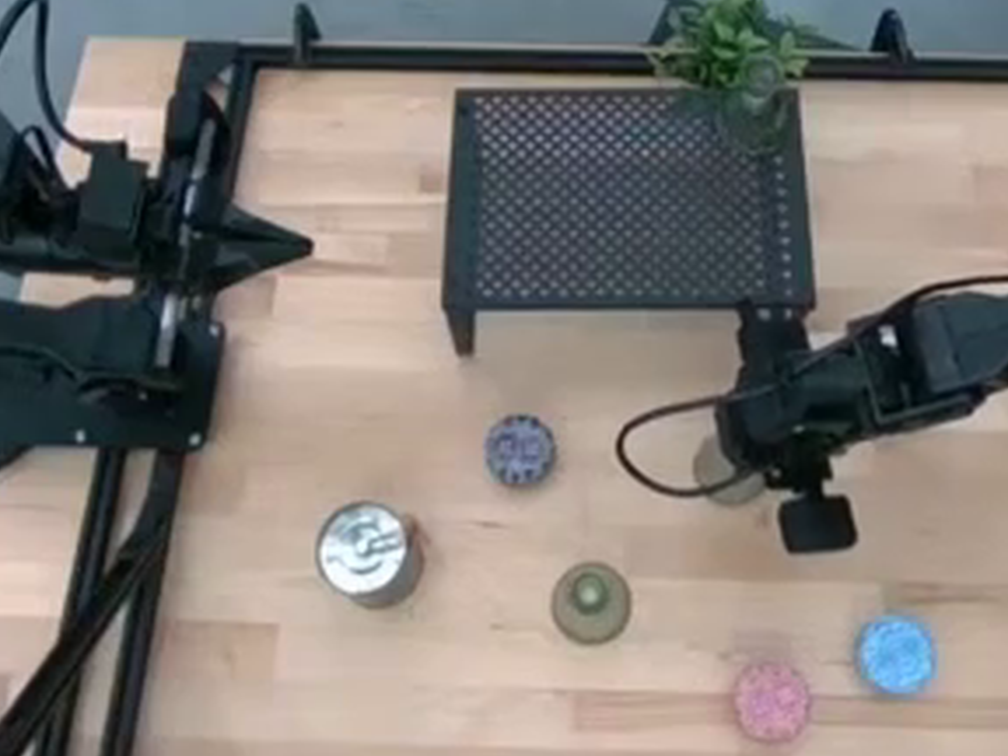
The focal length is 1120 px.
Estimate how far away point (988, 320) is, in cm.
72.9
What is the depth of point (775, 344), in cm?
90.0
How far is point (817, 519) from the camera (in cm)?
84.0
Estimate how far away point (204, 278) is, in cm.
70.9
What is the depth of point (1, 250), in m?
0.694
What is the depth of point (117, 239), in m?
0.654
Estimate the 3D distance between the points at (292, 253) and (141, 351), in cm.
10.7
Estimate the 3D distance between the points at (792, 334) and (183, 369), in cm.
46.5
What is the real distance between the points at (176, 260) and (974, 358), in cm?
51.2
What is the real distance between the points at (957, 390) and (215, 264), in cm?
48.1
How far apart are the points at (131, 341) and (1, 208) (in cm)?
10.5
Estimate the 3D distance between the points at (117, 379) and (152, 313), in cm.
28.0
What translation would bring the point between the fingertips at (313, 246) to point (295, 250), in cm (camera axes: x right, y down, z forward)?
-0.9, 0.2, -0.8
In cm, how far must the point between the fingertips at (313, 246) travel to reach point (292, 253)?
1.5
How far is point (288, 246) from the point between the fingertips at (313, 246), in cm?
1.6
